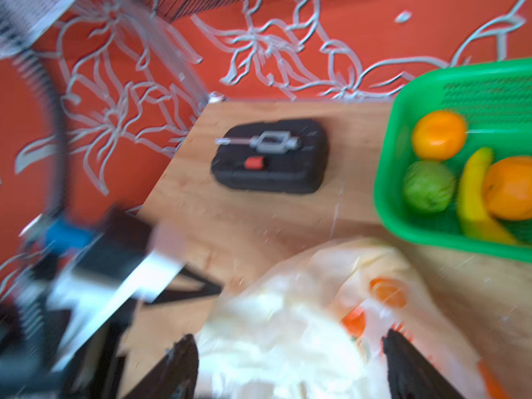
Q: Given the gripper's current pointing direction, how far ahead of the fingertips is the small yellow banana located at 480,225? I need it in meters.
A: 0.201 m
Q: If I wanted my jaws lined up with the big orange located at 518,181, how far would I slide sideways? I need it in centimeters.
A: 26.7 cm to the right
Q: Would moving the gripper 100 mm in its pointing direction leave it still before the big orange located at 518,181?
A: yes
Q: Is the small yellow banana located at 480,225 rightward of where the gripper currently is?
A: yes
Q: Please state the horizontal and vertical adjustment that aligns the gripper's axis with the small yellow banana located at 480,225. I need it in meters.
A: 0.244 m to the right; 0.071 m down
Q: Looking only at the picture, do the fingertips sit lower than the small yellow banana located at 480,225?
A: yes
